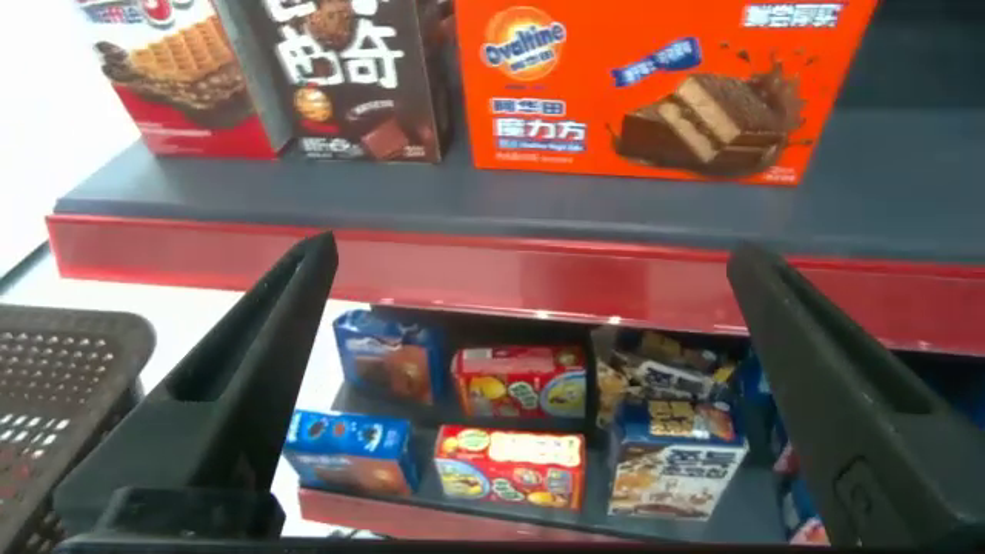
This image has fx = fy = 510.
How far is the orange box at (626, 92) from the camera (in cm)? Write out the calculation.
Actual size ≈ 17.1 cm
Opposite edges: (465, 92), (836, 92)
Size in the image = 836 − 465 = 371 px
Depth = focal length × actual size ÷ size in the image = 510 × 17.1 ÷ 371 = 23.5 cm
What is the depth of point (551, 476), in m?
0.500
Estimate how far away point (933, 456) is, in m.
0.071
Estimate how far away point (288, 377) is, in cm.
10.0
